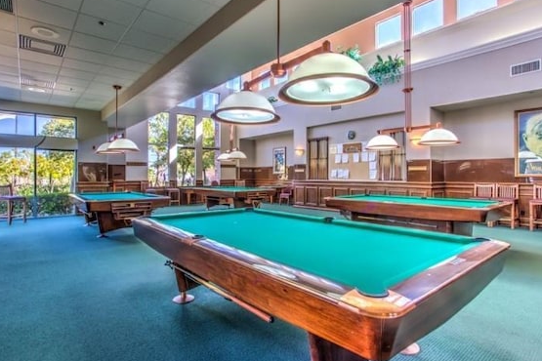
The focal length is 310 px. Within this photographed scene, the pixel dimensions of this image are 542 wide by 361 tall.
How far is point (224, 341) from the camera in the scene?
213 cm

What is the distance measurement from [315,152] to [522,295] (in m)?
7.89

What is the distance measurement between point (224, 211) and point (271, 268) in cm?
214

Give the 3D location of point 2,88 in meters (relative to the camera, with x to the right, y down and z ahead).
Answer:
(-6.06, -2.09, 6.92)

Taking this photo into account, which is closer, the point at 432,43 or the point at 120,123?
the point at 432,43

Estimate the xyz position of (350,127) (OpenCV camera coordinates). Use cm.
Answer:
(244, -164, 938)

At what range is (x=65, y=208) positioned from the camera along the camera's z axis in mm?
9088

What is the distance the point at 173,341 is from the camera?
7.01 feet

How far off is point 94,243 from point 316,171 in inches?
281

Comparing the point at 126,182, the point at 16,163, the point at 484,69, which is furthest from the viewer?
the point at 126,182

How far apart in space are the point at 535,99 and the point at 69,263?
9.00 metres

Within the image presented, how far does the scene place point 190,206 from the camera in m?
11.1

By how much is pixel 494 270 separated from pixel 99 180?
33.5 ft

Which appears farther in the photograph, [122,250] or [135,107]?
[135,107]

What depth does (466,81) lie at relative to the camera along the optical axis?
671cm

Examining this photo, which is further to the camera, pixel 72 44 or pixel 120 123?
pixel 120 123

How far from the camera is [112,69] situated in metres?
5.55

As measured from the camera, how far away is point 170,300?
284 cm

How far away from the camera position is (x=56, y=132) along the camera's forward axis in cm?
893

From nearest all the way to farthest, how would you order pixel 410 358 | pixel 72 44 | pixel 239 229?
pixel 410 358, pixel 239 229, pixel 72 44

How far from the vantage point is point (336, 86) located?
234cm

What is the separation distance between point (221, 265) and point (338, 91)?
5.18 ft

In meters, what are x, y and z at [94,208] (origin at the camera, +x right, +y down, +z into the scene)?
(-2.88, 0.45, 5.00)
